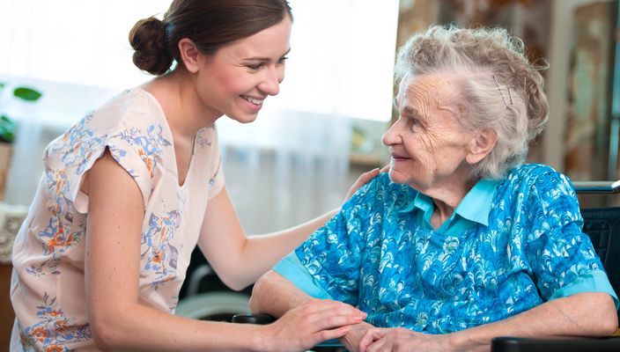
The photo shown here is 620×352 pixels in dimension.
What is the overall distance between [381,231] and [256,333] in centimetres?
43

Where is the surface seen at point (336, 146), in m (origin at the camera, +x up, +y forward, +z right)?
(0.14, 3.69, 0.13)

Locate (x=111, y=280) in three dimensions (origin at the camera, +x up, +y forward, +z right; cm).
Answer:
(-20, 143, -37)

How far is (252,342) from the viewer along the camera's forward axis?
4.66 ft

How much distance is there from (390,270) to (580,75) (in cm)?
273

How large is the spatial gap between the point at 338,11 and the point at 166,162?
2.20 metres

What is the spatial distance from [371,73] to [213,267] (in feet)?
6.40

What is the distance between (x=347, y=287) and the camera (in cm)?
176

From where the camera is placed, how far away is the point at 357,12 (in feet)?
12.1

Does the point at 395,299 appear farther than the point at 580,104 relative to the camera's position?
No

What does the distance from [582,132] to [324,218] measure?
7.96ft

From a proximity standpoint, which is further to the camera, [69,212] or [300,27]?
[300,27]

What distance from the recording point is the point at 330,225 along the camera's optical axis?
69.8 inches

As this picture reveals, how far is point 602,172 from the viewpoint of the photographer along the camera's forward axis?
154 inches

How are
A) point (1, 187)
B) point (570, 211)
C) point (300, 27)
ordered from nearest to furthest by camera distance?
point (570, 211) → point (1, 187) → point (300, 27)

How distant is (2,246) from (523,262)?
1.89 metres

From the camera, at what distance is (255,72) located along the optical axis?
5.36 feet

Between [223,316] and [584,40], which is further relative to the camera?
[584,40]

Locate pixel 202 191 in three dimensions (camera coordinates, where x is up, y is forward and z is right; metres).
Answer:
(-0.04, 1.87, -0.27)

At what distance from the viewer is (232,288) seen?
2.05 metres

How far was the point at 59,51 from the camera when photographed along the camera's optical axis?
10.8ft

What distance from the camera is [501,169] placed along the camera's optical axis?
160 centimetres

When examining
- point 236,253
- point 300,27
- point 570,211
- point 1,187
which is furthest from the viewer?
point 300,27
